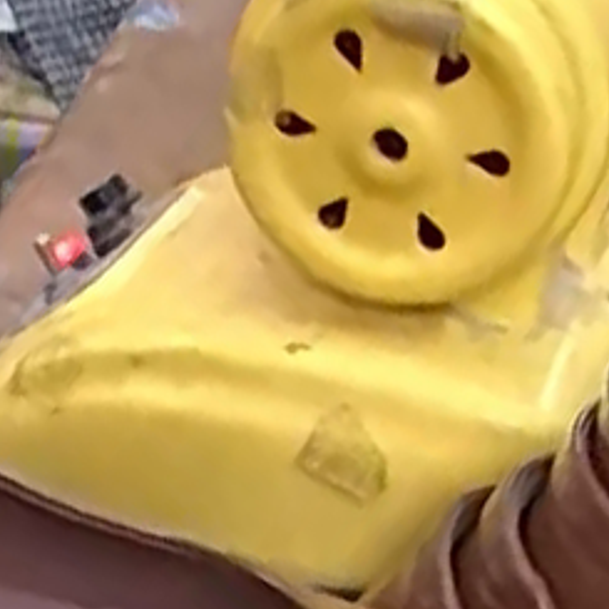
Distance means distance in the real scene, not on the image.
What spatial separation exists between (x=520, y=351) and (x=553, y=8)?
0.316ft

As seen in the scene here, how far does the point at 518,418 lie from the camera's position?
42.0cm

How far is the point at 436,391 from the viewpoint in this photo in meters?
0.42

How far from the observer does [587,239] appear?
0.49m

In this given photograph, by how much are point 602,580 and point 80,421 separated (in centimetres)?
18.4

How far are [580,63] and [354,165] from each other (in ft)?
0.21

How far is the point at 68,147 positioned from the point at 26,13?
1.803 feet

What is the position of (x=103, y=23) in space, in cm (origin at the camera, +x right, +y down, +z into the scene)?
(-15.4, -21.5, 119.9)

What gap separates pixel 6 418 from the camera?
1.543ft

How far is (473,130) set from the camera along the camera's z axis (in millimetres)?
397

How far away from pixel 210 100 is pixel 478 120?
0.40m

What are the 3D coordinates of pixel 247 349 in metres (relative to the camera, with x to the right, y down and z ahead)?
(-0.016, 0.013, 0.436)

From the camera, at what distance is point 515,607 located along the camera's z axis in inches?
13.54

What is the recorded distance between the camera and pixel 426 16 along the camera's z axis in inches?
15.08

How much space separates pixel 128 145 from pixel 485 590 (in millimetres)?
441

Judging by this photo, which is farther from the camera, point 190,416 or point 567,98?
point 190,416

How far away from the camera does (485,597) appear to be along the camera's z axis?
13.83 inches

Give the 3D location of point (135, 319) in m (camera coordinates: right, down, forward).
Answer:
(-0.050, 0.005, 0.459)

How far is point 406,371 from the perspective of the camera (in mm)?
428
